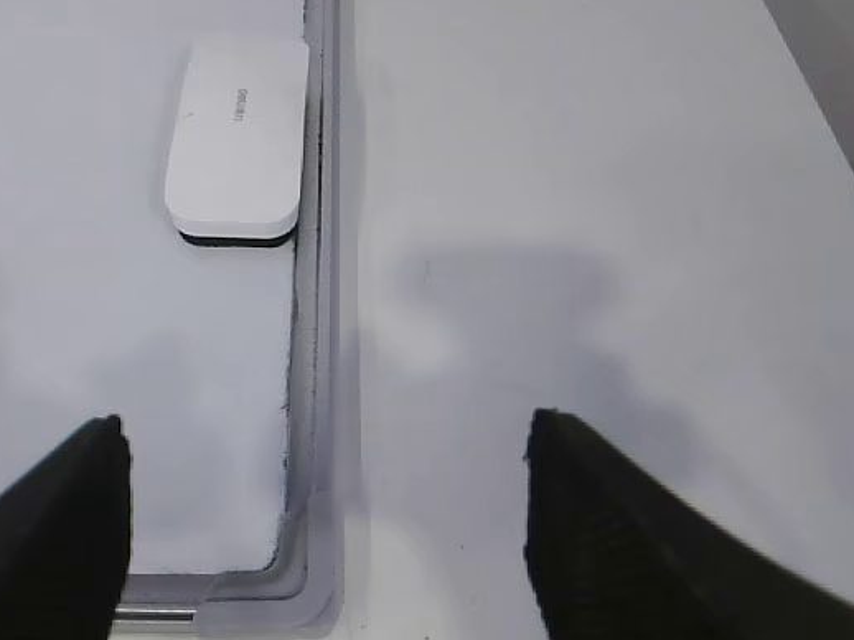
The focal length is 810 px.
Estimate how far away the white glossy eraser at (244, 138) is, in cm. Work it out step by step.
Actual size ≈ 6.0 cm
Edge pixels: (175, 134), (302, 142)
Size in the image = sqrt((302 - 175)^2 + (142 - 134)^2) = 127 px
Depth = focal length * actual size / size in the image = 810 * 6.0 / 127 = 38.3 cm
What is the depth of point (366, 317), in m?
0.363
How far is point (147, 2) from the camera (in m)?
0.493
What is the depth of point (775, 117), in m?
0.448
